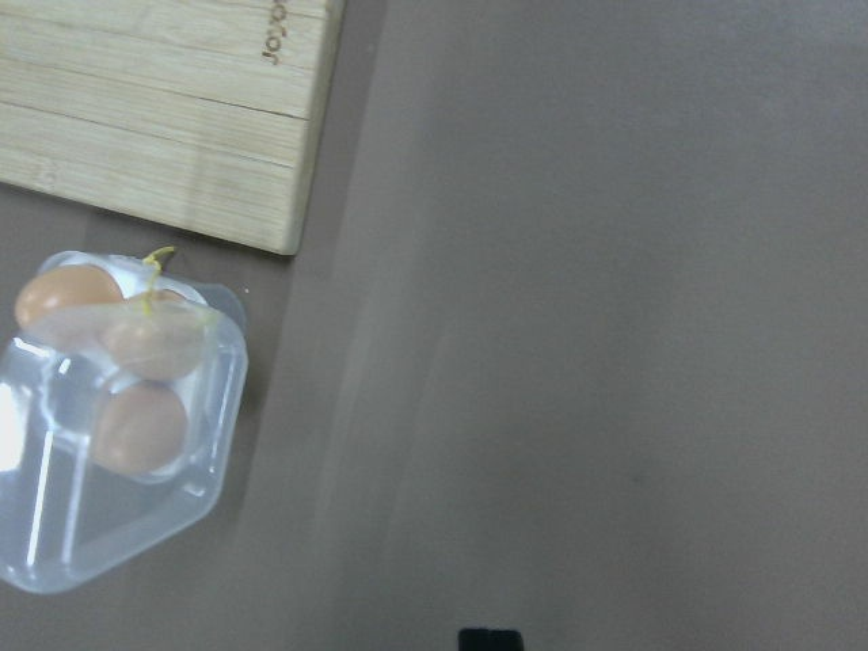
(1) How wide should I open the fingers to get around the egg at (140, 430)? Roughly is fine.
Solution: About 4 cm across.
